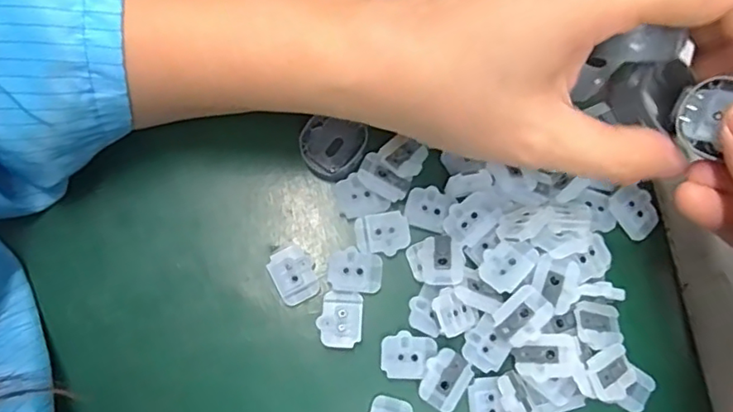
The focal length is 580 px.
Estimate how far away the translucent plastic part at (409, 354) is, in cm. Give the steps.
Edge pixels: (380, 351), (437, 351)
Physical size: about 2.2 cm
Size in the image = 437 - 380 = 57 px
Depth = focal length * physical size / size in the image = 580 * 2.2 / 57 = 22.4 cm
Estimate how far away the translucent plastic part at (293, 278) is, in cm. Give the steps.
Edge pixels: (281, 248), (307, 299)
Physical size: about 2.2 cm
Size in the image = sqrt((307 - 281)^2 + (299 - 248)^2) = 57 px
Depth = focal length * physical size / size in the image = 580 * 2.2 / 57 = 22.4 cm
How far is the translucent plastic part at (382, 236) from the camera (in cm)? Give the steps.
Edge pixels: (355, 233), (410, 233)
Physical size: about 2.2 cm
Size in the image = 410 - 355 = 55 px
Depth = focal length * physical size / size in the image = 580 * 2.2 / 55 = 23.2 cm
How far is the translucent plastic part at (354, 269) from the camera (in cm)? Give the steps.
Edge pixels: (327, 269), (382, 269)
Physical size: about 2.2 cm
Size in the image = 382 - 327 = 55 px
Depth = focal length * physical size / size in the image = 580 * 2.2 / 55 = 23.2 cm
